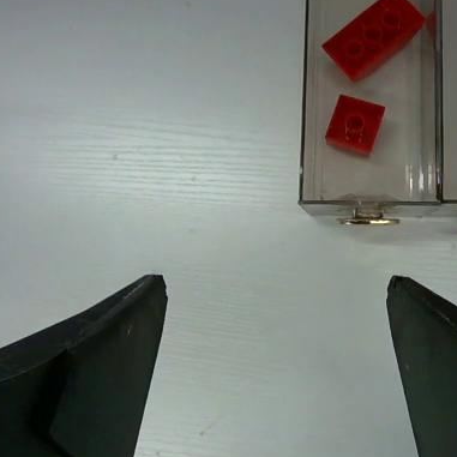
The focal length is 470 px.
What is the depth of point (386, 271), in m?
0.320
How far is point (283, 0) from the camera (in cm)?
35.2
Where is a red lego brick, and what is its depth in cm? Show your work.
Pixel: (380, 30)
Opposite edges: (338, 65), (413, 4)
Size in the image = √((413 − 338)² + (65 − 4)²) = 97 px
True size ≈ 6.3 cm
Depth = focal length × true size ÷ size in the image = 470 × 6.3 ÷ 97 = 30.5 cm
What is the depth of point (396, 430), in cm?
30.7
